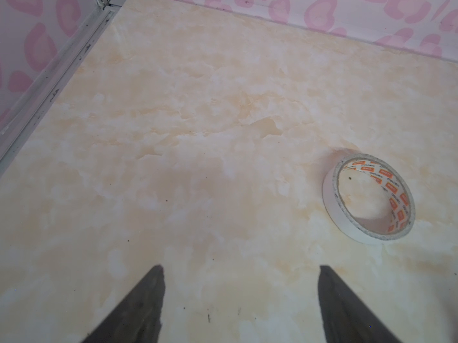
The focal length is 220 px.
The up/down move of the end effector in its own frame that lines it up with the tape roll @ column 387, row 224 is 88 mm down.
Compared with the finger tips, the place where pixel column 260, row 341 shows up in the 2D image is lower.
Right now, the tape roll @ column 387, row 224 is 225 mm from the gripper tips.
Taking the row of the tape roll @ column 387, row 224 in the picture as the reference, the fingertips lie below it.
